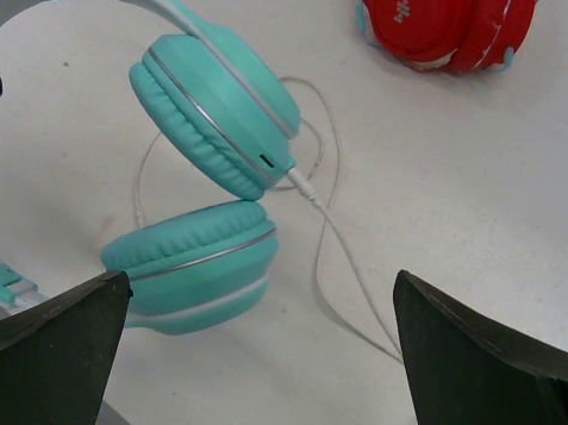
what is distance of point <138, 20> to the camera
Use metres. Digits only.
0.483
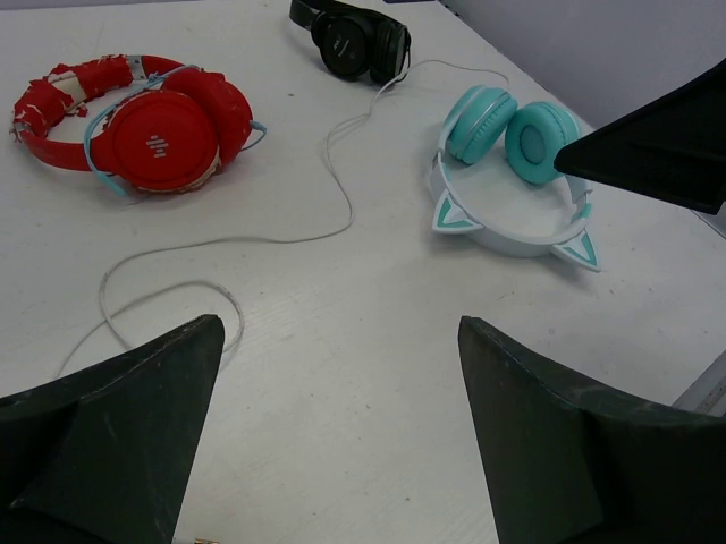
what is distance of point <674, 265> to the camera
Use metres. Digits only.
0.492
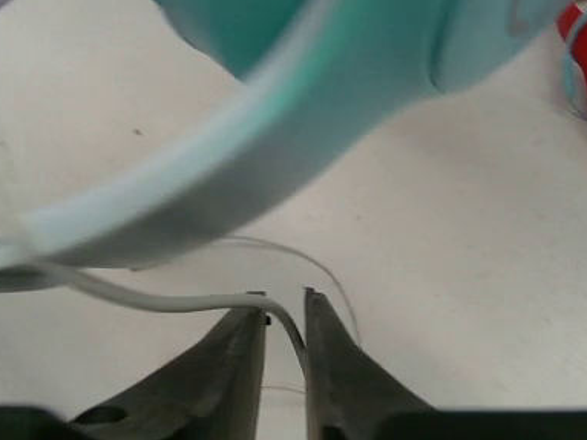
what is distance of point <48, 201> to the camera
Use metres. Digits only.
0.431
